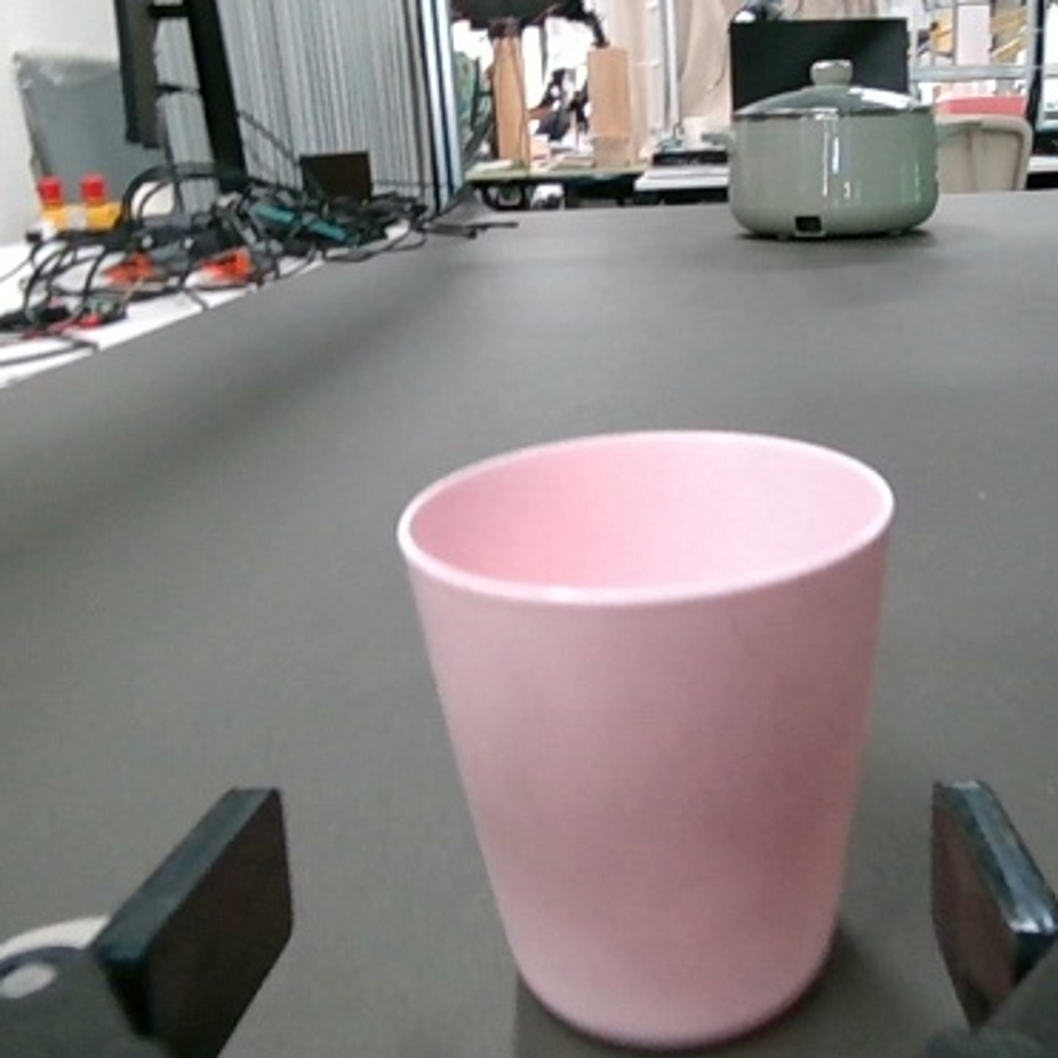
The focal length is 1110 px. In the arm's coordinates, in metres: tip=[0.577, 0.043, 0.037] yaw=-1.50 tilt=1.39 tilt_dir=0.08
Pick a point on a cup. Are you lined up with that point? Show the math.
Cup: at (651, 722)
Where the gripper would land if lowered vertically: (630, 987)
Offset right in the image ≈ 0.007 m
Offset up in the image ≈ -0.015 m, ignoring height (the point only appears above the landing spot because of the viewpoint)
Image right, in the arm's axes = (cos(yaw), sin(yaw)) = (cos(-1.50), sin(-1.50)) = (0.071, -0.997)
Image up, in the arm's axes = (-sin(yaw), cos(yaw)) = (0.997, 0.071)
Move = offset right × image right + offset up × image up = 0.007 × (0.071, -0.997) + (-0.015) × (0.997, 0.071) = (-0.014, -0.008) m
Target = tip + move = (0.577, 0.043) + (-0.014, -0.008) = (0.563, 0.035) m
Length of the move = √((-0.014)² + (-0.008)²) = 0.016 m
Lined up (within 0.02 m)? 0.016 < 0.02, so yes
